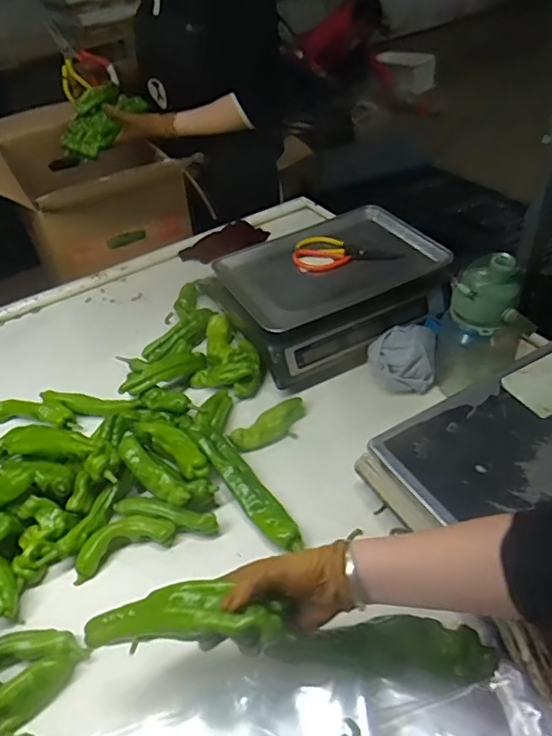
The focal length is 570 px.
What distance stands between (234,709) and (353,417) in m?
0.411

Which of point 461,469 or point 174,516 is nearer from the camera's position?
point 461,469

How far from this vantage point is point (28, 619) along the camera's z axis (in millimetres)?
652

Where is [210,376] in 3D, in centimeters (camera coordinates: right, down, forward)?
(-10.2, 1.3, 89.0)

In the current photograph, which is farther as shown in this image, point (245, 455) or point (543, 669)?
point (245, 455)

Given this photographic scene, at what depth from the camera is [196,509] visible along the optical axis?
28.27 inches

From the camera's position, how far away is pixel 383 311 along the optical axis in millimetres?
884

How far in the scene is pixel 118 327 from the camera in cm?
106.6

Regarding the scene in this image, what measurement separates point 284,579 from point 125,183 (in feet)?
2.868

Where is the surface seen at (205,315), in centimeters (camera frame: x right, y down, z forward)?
(-12.1, -9.0, 98.5)

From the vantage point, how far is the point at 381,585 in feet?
1.594

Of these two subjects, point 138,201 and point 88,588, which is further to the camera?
point 138,201

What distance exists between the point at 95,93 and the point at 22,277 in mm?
1449

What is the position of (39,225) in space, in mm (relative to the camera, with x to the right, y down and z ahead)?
(-459, -277, 1111)

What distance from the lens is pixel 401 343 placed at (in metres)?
0.832

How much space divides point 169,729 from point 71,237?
886 mm

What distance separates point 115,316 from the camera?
1.086 meters

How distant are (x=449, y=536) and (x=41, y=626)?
1.537ft

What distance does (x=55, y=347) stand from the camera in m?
1.035

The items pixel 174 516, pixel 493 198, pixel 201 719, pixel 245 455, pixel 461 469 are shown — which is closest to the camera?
pixel 201 719

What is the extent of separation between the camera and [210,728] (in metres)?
0.555

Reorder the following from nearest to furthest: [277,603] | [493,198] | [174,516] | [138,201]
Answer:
[277,603] < [174,516] < [138,201] < [493,198]

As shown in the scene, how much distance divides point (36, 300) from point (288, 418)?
58.8 cm
